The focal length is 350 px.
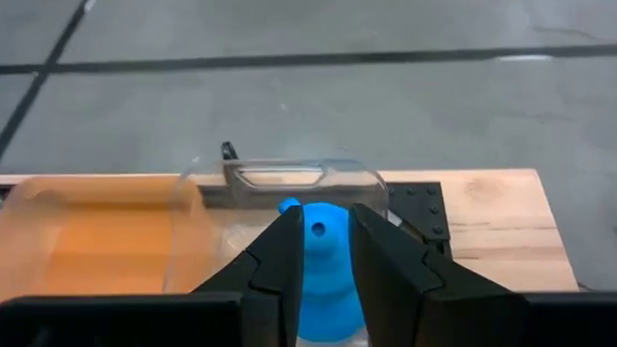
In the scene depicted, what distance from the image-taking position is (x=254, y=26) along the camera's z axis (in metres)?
1.86

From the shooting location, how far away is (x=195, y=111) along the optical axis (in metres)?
1.59

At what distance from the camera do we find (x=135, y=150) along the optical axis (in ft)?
4.92

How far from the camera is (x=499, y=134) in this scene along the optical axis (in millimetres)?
1449

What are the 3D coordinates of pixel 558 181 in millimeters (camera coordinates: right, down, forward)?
(945, 28, 1342)

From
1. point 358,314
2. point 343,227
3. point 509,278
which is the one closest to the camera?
point 343,227

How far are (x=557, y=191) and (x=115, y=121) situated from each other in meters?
1.86

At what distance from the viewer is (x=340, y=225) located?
164 millimetres

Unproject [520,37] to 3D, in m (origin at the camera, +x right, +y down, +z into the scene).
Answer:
(1.033, -0.664, 1.706)

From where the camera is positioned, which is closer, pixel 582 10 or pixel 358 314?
pixel 358 314

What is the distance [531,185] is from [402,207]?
14.8cm

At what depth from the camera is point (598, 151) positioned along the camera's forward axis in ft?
4.57

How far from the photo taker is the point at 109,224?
0.38 m

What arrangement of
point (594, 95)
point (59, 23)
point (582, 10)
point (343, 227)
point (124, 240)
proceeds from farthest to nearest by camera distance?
point (59, 23) > point (582, 10) > point (594, 95) > point (124, 240) > point (343, 227)

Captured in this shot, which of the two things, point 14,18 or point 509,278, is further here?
point 14,18

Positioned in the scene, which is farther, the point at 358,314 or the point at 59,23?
the point at 59,23

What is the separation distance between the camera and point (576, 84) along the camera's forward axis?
5.089 ft

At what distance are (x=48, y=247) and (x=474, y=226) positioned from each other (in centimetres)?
44.4

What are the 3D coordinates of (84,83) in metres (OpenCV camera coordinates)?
(-1.126, -0.451, 1.718)

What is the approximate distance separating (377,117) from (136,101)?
3.693 feet

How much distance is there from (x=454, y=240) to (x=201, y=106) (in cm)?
145.3

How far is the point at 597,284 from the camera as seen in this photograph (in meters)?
1.17

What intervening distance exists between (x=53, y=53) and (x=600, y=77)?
271.0 cm
